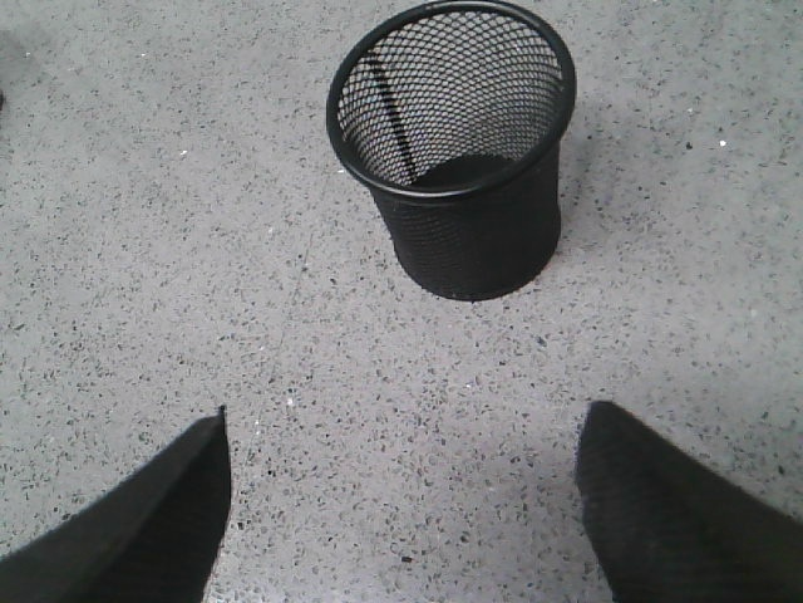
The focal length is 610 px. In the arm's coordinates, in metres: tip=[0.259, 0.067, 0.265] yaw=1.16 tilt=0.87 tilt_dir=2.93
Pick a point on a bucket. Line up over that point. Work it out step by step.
Bucket: at (459, 150)
Spot straight below the gripper: (496, 538)
Offset right in the image ~ 0.002 m
Offset up in the image ~ 0.179 m
Image right, in the arm's axes = (cos(yaw), sin(yaw)) = (cos(1.16), sin(1.16)) = (0.399, 0.917)
Image up, in the arm's axes = (-sin(yaw), cos(yaw)) = (-0.917, 0.399)
Move = offset right * image right + offset up * image up = 0.002 * (0.399, 0.917) + 0.179 * (-0.917, 0.399) = (-0.163, 0.073) m
Target = tip + move = (0.259, 0.067) + (-0.163, 0.073) = (0.096, 0.140) m
Distance to move = sqrt((-0.163)**2 + 0.073**2) = 0.179 m
Already lined up (within 0.02 m)? 0.179 >= 0.02, so no
